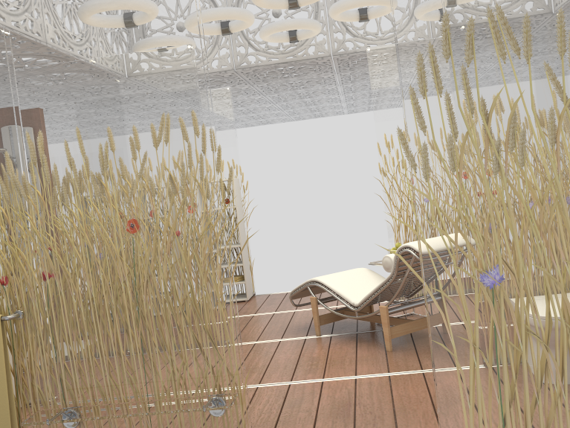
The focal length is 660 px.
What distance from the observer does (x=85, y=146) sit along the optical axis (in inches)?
125

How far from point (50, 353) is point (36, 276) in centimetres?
38

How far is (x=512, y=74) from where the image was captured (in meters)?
1.72

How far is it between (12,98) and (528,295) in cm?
256

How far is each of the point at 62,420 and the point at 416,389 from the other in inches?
81.0

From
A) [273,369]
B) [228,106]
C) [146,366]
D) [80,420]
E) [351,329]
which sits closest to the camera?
[80,420]

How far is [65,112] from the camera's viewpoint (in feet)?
10.4

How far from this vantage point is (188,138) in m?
3.11

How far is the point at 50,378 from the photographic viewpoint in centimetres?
326

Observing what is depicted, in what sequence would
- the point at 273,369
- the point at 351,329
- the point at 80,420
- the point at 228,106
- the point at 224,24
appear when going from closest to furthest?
1. the point at 80,420
2. the point at 273,369
3. the point at 351,329
4. the point at 224,24
5. the point at 228,106

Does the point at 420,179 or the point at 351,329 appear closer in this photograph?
the point at 420,179

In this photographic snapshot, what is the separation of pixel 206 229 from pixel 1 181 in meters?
1.04

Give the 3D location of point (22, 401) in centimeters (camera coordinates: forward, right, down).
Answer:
(328, -129, 92)

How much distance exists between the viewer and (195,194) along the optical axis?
312 cm

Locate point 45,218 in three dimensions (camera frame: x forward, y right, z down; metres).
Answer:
(3.21, -1.16, 0.02)

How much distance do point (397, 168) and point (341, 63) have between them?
2.36 meters

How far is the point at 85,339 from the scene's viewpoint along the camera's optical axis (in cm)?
322

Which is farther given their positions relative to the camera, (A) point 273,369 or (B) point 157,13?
(A) point 273,369

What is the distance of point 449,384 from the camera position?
1789 millimetres

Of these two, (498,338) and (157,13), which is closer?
(498,338)

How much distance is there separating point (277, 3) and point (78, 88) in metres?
3.48

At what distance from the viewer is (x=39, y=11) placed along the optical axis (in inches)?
124

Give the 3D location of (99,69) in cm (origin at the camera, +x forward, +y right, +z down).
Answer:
(314, -88, -69)
